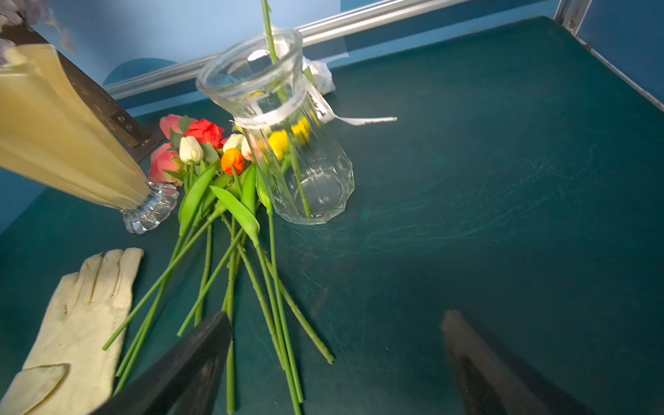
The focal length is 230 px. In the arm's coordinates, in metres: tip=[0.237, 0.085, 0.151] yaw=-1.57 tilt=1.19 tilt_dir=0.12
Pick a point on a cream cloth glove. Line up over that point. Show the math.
Cream cloth glove: at (63, 382)
Where the gripper would land: (377, 373)
Gap right in the picture ≈ -0.349 m
Gap up in the picture ≈ -0.005 m
Picture right, in the arm's axes = (cos(yaw), sin(yaw)) = (cos(-1.57), sin(-1.57)) = (0.001, -1.000)
Picture up, in the arm's axes = (-sin(yaw), cos(yaw)) = (1.000, 0.001)
Move = gap right × picture right + gap up × picture up = -0.349 × (0.001, -1.000) + (-0.005) × (1.000, 0.001) = (-0.005, 0.349) m
New position = tip + move = (0.237, 0.085) + (-0.005, 0.349) = (0.232, 0.434) m
Distance to move = √((-0.005)² + 0.349²) = 0.349 m
Already lined up (within 0.02 m)? 0.349 ≥ 0.02, so no
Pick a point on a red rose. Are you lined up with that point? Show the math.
Red rose: at (206, 131)
Where the gripper would land: (377, 373)
Gap right in the picture ≈ -0.258 m
Gap up in the picture ≈ 0.327 m
Picture right, in the arm's axes = (cos(yaw), sin(yaw)) = (cos(-1.57), sin(-1.57)) = (0.001, -1.000)
Picture up, in the arm's axes = (-sin(yaw), cos(yaw)) = (1.000, 0.001)
Move = gap right × picture right + gap up × picture up = -0.258 × (0.001, -1.000) + 0.327 × (1.000, 0.001) = (0.327, 0.258) m
New position = tip + move = (0.237, 0.085) + (0.327, 0.258) = (0.564, 0.343) m
Distance to move = √(0.327² + 0.258²) = 0.417 m
Lined up (within 0.02 m)? 0.417 ≥ 0.02, so no
